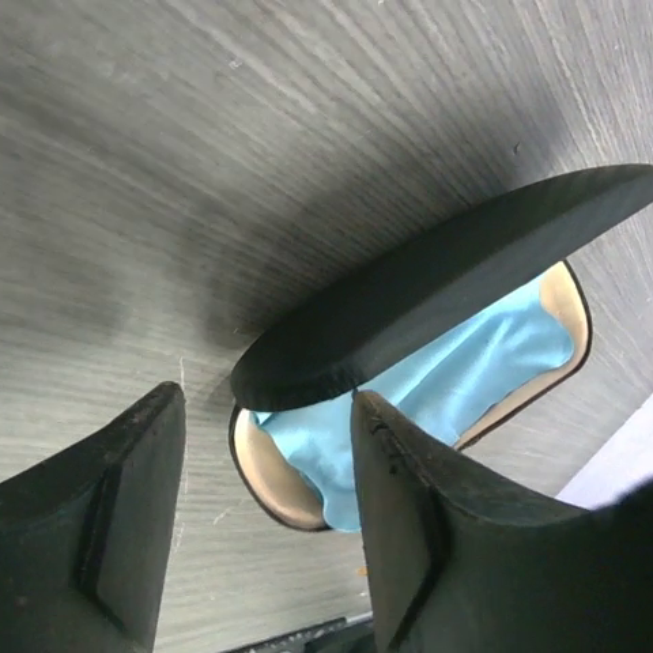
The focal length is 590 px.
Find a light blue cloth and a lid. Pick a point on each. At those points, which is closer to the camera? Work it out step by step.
Light blue cloth: at (509, 346), depth ≈ 22.6 cm
Lid: at (453, 271), depth ≈ 15.9 cm
Compare the depths: 15.9 < 22.6
Closer: lid
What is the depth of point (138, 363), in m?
0.17
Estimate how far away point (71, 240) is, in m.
0.13
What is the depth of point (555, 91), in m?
0.21
